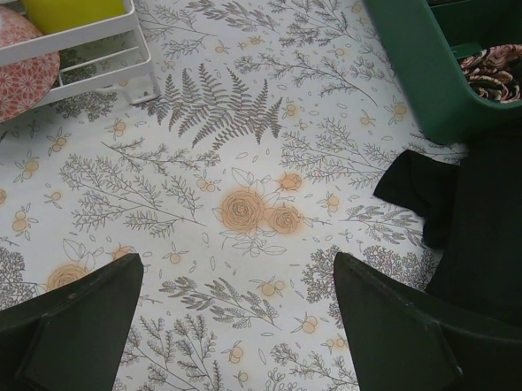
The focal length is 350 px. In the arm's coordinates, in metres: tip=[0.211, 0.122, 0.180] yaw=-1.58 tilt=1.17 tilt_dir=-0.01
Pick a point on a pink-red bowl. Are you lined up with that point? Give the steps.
Pink-red bowl: at (1, 80)
Where the gripper would land if lowered straight down: (236, 293)
Error right in the picture ≈ -0.184 m
Error up in the picture ≈ 0.154 m
Picture right, in the arm's axes = (cos(yaw), sin(yaw)) = (cos(-1.58), sin(-1.58)) = (-0.009, -1.000)
Picture up, in the arm's axes = (-sin(yaw), cos(yaw)) = (1.000, -0.009)
Move = error right · picture right + error up · picture up = -0.184 · (-0.009, -1.000) + 0.154 · (1.000, -0.009) = (0.156, 0.183) m
New position = tip + move = (0.211, 0.122) + (0.156, 0.183) = (0.367, 0.305) m
Distance to move = √(0.156² + 0.183²) = 0.240 m
Lined up (within 0.02 m)? 0.240 ≥ 0.02, so no
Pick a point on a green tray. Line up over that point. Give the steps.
Green tray: at (426, 80)
Where the gripper would land if lowered straight down: (236, 293)
Error right in the picture ≈ 0.178 m
Error up in the picture ≈ 0.195 m
Picture right, in the arm's axes = (cos(yaw), sin(yaw)) = (cos(-1.58), sin(-1.58)) = (-0.009, -1.000)
Picture up, in the arm's axes = (-sin(yaw), cos(yaw)) = (1.000, -0.009)
Move = error right · picture right + error up · picture up = 0.178 · (-0.009, -1.000) + 0.195 · (1.000, -0.009) = (0.193, -0.180) m
New position = tip + move = (0.211, 0.122) + (0.193, -0.180) = (0.404, -0.058) m
Distance to move = √(0.193² + (-0.180)²) = 0.264 m
Lined up already (within 0.02 m)? 0.264 ≥ 0.02, so no
